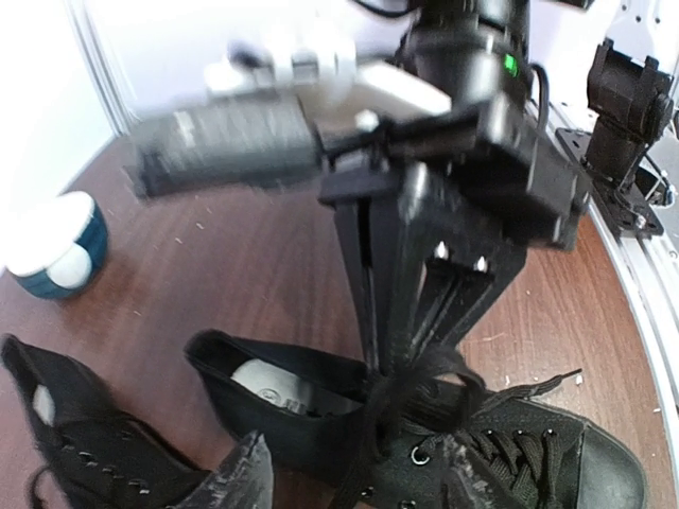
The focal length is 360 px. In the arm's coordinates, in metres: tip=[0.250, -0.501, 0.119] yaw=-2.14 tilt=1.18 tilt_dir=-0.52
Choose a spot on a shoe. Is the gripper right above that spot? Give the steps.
Shoe: pixel (408, 440)
Going straight down, the gripper lands at: (364, 478)
Gap right in the picture: about 0.019 m
Gap up in the picture: about 0.015 m
Picture right, in the arm's axes = (cos(yaw), sin(yaw)) = (cos(-2.14), sin(-2.14)) = (-0.539, -0.842)
Picture up, in the arm's axes = (-sin(yaw), cos(yaw)) = (0.842, -0.539)
Move = gap right * picture right + gap up * picture up = 0.019 * (-0.539, -0.842) + 0.015 * (0.842, -0.539) = (0.002, -0.024) m
Target = tip + move = (0.250, -0.501) + (0.002, -0.024) = (0.252, -0.525) m
Length of the move = sqrt(0.002^2 + (-0.024)^2) = 0.024 m
Lined up (within 0.02 m)? 0.024 >= 0.02, so no
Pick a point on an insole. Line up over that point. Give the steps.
Insole: pixel (274, 384)
Going straight down, the gripper lands at: (364, 478)
Gap right in the picture: about -0.047 m
Gap up in the picture: about 0.049 m
Picture right, in the arm's axes = (cos(yaw), sin(yaw)) = (cos(-2.14), sin(-2.14)) = (-0.539, -0.842)
Picture up, in the arm's axes = (-sin(yaw), cos(yaw)) = (0.842, -0.539)
Move = gap right * picture right + gap up * picture up = -0.047 * (-0.539, -0.842) + 0.049 * (0.842, -0.539) = (0.067, 0.013) m
Target = tip + move = (0.250, -0.501) + (0.067, 0.013) = (0.317, -0.488) m
Length of the move = sqrt(0.067^2 + 0.013^2) = 0.068 m
Lined up before the move (within 0.02 m)? 0.068 >= 0.02, so no
